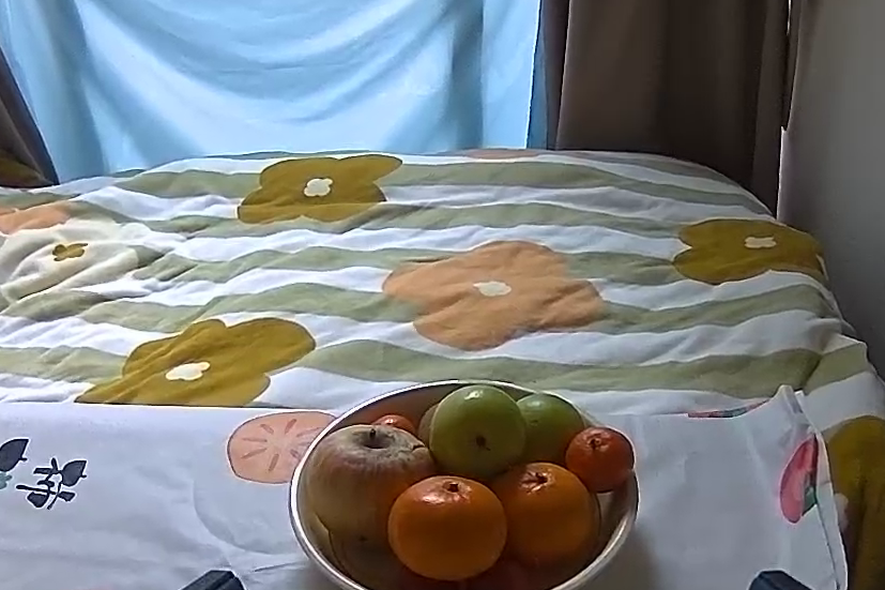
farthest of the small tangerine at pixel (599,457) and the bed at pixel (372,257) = bed
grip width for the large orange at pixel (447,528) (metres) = 0.060
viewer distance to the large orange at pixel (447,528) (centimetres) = 38.4
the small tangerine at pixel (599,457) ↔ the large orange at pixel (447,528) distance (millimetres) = 108
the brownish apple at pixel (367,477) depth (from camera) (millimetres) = 417
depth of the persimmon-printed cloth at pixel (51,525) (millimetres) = 470
